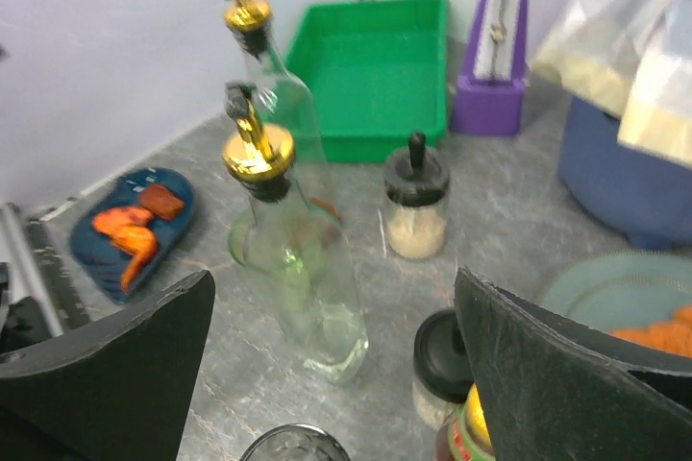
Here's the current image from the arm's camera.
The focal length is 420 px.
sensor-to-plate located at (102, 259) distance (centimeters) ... 49.7
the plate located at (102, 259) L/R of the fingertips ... left
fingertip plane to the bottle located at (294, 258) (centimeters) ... 6.3
